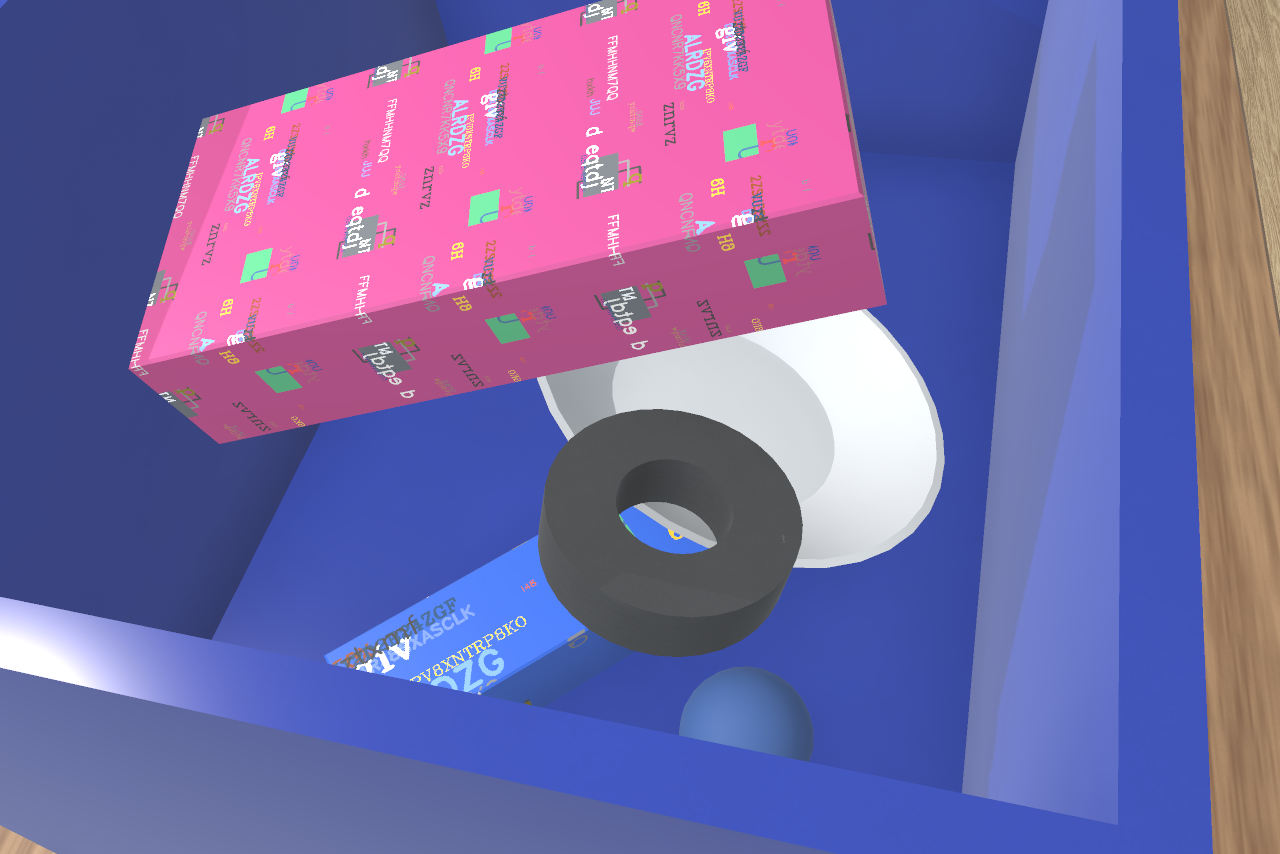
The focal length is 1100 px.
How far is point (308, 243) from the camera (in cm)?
26.4
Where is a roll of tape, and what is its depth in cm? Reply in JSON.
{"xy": [650, 580], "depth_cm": 27.7}
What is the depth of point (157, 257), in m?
0.36
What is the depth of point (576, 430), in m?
0.33
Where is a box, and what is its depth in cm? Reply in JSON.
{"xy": [512, 214], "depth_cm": 24.6}
